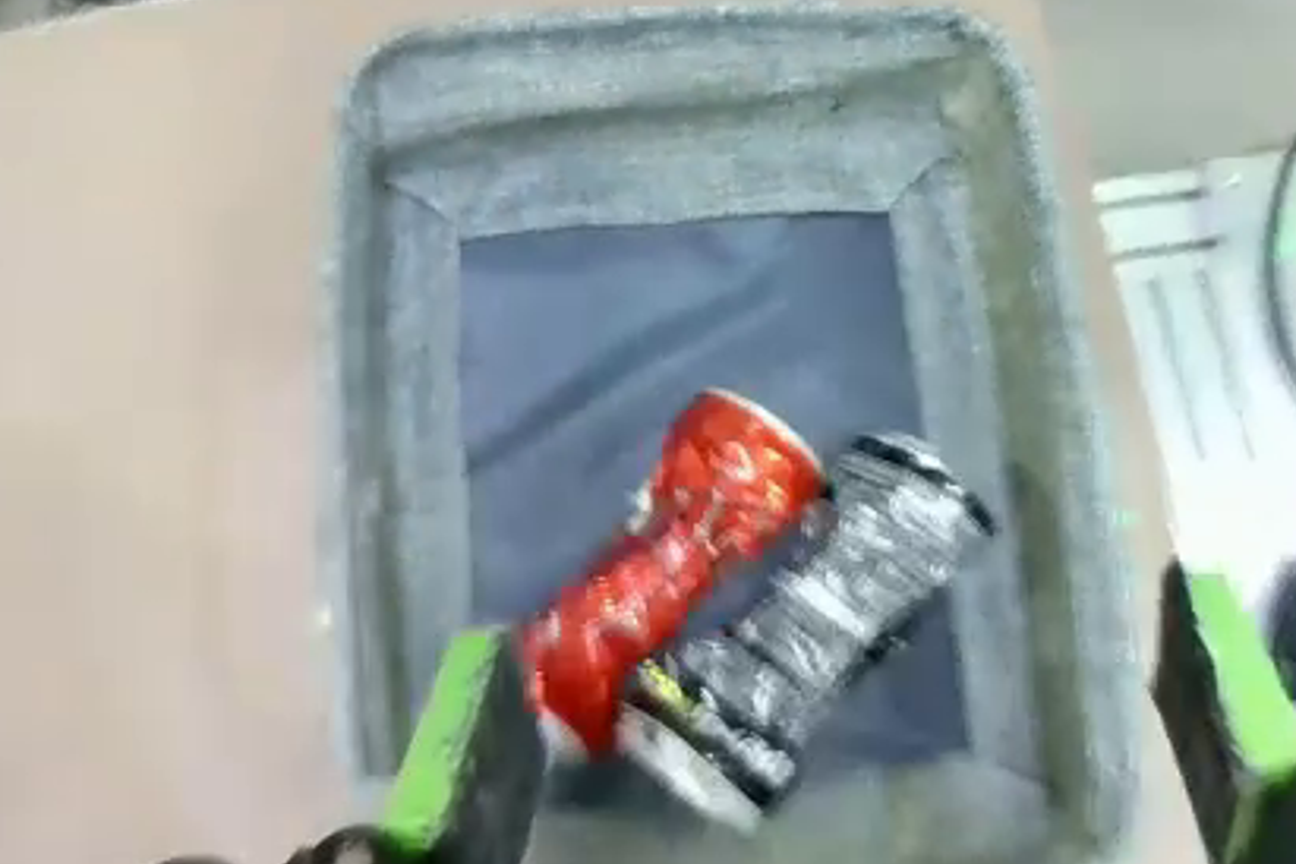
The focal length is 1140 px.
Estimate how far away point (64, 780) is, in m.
0.321
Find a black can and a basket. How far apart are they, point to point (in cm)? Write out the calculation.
Black can: at (830, 588), depth ≈ 33.9 cm
Basket: at (692, 74), depth ≈ 37.0 cm
Difference across the image ≈ 16.8 cm
Depth difference = 37.0 - 33.9 = 3.1 cm
Total distance = √(difference across the image² + depth difference²) = √(16.8² + 3.1²) = 17.1 cm
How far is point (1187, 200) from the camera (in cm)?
61.2
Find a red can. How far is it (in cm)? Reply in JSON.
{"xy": [673, 562], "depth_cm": 32.4}
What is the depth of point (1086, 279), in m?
0.437
